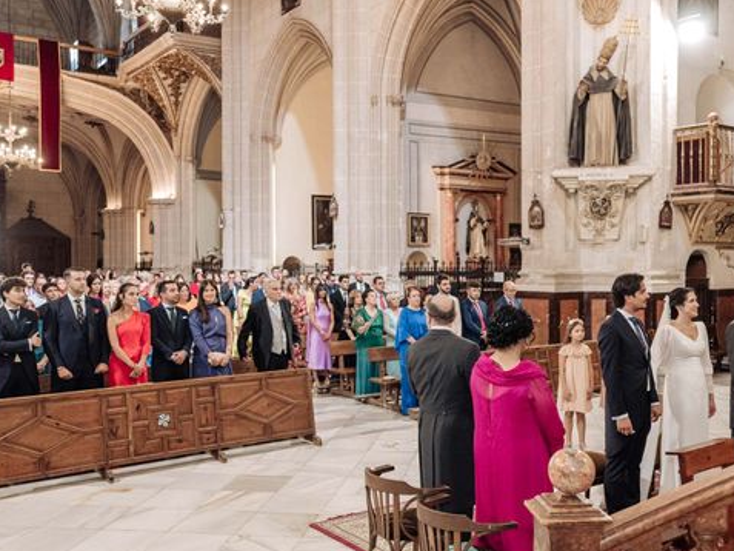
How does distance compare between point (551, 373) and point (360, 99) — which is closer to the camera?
point (551, 373)

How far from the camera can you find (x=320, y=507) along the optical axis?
5397mm

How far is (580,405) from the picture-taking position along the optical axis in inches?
259

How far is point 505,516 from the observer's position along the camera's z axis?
3205 millimetres

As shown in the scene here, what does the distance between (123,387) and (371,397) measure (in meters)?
3.89

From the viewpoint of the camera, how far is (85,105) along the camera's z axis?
22016 mm

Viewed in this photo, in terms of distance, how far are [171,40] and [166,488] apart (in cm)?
1559

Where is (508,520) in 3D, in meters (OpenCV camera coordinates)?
(0.61, 1.06, 3.19)

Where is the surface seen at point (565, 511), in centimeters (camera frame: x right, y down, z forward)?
(48, 57, 178)

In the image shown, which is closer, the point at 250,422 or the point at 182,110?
the point at 250,422

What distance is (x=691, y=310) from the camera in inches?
182

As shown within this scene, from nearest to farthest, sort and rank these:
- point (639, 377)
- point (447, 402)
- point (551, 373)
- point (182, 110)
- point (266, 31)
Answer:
point (447, 402) → point (639, 377) → point (551, 373) → point (266, 31) → point (182, 110)

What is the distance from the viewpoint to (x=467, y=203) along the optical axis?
18157 mm

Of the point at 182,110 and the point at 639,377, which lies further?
the point at 182,110

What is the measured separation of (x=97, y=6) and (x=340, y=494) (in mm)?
22592

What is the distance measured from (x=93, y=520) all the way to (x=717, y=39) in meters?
12.1

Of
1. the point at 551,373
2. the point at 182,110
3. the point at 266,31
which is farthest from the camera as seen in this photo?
the point at 182,110

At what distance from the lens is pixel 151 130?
22.4 m

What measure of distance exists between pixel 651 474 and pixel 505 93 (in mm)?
15240

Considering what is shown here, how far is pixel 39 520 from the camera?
5279 mm

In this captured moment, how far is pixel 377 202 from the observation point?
1530 cm

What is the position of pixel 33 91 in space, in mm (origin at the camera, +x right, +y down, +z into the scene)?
(-9258, -5115, 20973)

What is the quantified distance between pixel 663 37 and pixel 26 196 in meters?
25.0
